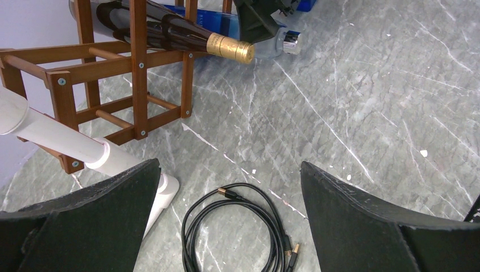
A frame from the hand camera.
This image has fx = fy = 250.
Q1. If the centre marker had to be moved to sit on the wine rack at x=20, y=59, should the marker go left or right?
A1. Left

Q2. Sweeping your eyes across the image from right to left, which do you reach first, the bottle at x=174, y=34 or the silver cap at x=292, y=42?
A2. The silver cap

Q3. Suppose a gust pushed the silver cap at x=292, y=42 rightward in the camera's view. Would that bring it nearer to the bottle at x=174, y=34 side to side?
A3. No

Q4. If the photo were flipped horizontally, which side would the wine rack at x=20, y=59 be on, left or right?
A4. Right

